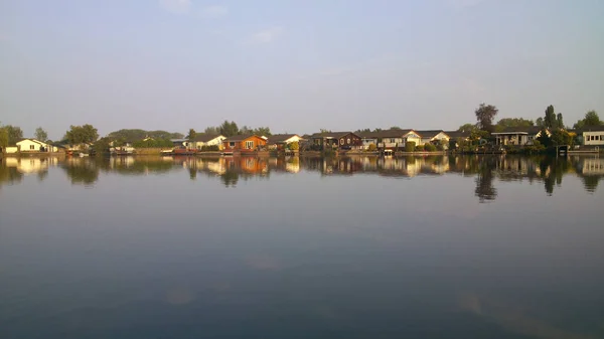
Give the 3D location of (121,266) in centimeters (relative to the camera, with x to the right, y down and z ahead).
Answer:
(-363, 194, 898)

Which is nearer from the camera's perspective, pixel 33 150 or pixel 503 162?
pixel 503 162

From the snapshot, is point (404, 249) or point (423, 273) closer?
point (423, 273)

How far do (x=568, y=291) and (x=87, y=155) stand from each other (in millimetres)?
83962

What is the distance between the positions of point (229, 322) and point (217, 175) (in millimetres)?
24871

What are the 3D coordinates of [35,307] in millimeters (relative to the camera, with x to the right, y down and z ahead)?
(-4110, 2129, 6898)

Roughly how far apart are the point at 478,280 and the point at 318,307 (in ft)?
10.00

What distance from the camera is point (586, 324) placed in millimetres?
6055

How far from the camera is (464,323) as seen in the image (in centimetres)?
614

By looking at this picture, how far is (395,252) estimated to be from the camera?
9.53 m

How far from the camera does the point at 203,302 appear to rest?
6941mm

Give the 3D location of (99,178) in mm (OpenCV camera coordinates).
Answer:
(-13156, 588, 28984)

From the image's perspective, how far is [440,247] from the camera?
991cm

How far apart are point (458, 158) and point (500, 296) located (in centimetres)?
4797

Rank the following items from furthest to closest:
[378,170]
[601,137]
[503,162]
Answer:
[601,137], [503,162], [378,170]

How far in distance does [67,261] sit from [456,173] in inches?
1001

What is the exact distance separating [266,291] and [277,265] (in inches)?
56.1

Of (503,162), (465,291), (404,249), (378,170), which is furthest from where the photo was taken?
(503,162)

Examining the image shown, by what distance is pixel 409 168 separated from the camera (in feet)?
117

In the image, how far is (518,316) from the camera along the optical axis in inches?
249

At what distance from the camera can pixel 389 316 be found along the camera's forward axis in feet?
20.9

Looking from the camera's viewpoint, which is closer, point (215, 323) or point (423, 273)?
point (215, 323)

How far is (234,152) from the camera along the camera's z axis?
76938 millimetres
